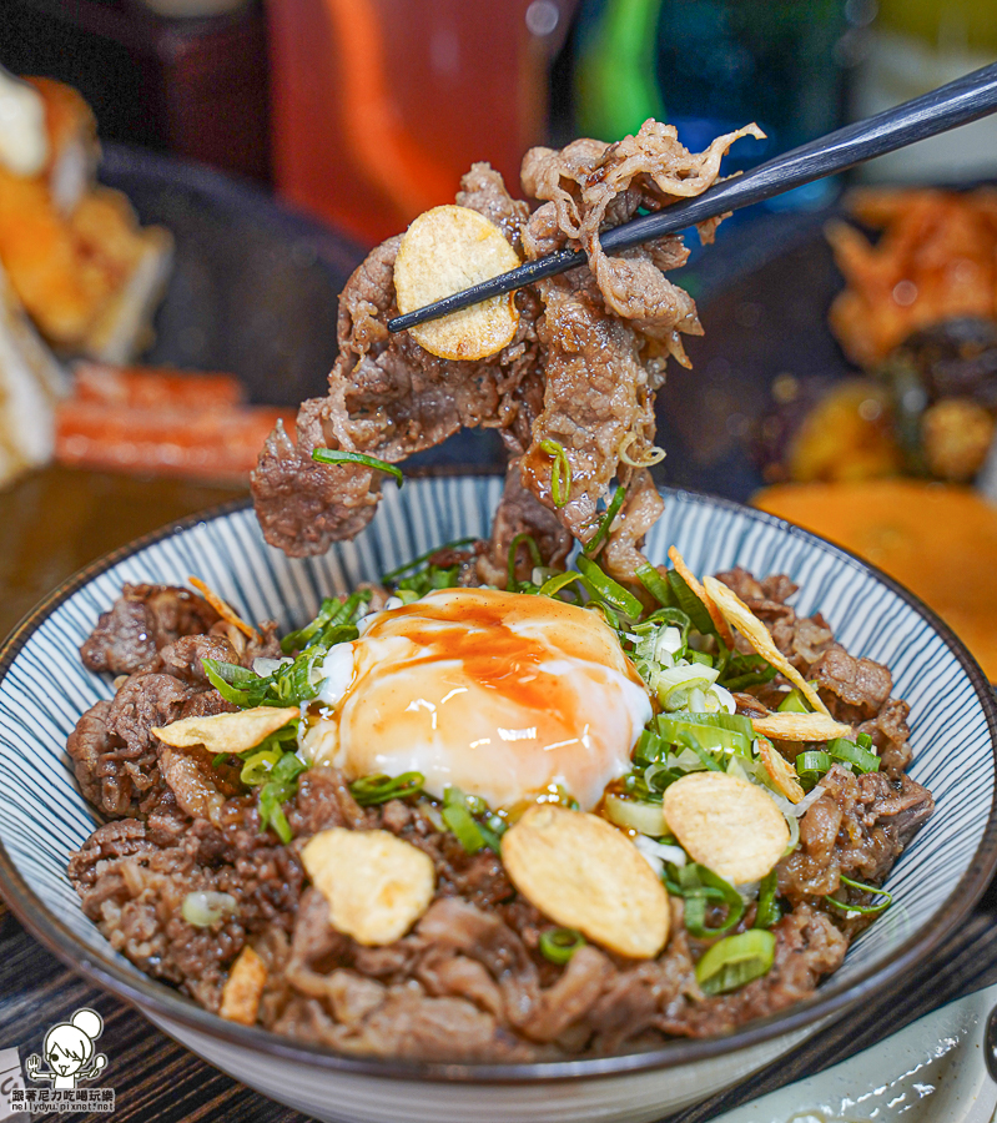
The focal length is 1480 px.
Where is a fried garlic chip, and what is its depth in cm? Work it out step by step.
Position in the image: (588, 879)
Endpoints: (515, 824), (665, 940)
Span in pixels = √((665 − 515)² + (940 − 824)²) = 190 px
Physical span ≈ 2.9 cm
Depth = focal length × physical span ÷ span in pixels = 1480 × 2.9 ÷ 190 = 22.6 cm
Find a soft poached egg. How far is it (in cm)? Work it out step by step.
Position in the image: (482, 699)
Endpoints: (320, 694), (649, 704)
Span in pixels = √((649 − 320)² + (704 − 694)²) = 329 px
Physical span ≈ 5.5 cm
Depth = focal length × physical span ÷ span in pixels = 1480 × 5.5 ÷ 329 = 24.7 cm
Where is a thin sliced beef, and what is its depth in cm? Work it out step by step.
Position in the image: (533, 376)
Endpoints: (267, 540), (758, 132)
Span in pixels = √((758 − 267)² + (540 − 132)²) = 638 px
Physical span ≈ 11.6 cm
Depth = focal length × physical span ÷ span in pixels = 1480 × 11.6 ÷ 638 = 26.9 cm
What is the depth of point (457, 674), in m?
0.25
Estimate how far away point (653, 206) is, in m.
0.26
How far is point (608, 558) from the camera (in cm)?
28.6
